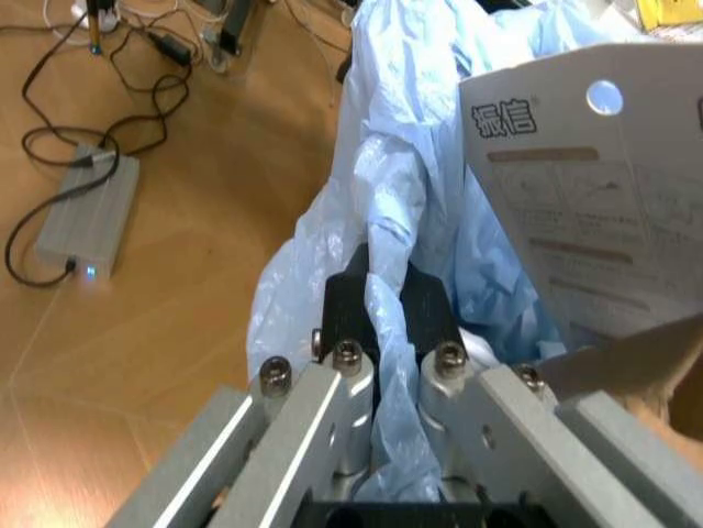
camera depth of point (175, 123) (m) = 1.066
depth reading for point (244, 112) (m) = 1.212
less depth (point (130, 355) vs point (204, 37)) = point (130, 355)
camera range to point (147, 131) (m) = 1.013
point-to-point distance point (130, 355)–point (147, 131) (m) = 0.525
